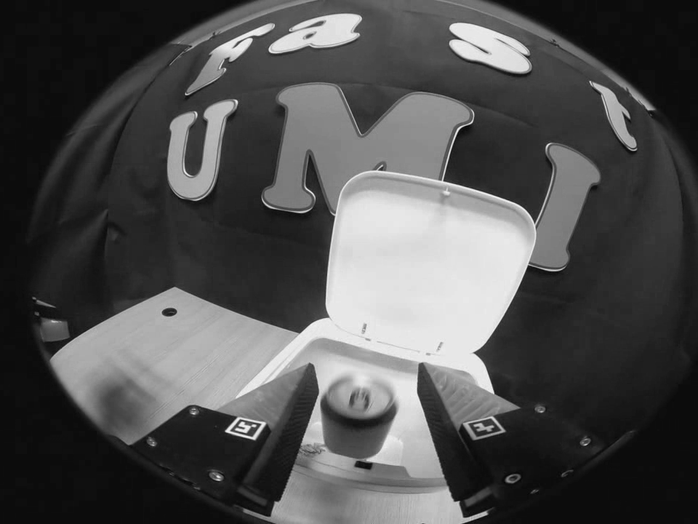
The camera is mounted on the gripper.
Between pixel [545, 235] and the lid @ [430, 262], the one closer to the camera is the lid @ [430, 262].
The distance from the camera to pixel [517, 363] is forty-five centimetres.
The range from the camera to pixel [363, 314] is twenty-three centimetres.
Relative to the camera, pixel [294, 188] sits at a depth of thirty-nine centimetres.
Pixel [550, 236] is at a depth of thirty-two centimetres.
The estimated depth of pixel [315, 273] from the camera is forty-seven centimetres.
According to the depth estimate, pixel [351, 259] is twenty-one centimetres from the camera.
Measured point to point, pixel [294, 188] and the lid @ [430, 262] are thirty centimetres apart.
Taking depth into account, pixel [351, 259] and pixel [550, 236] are forty centimetres apart.
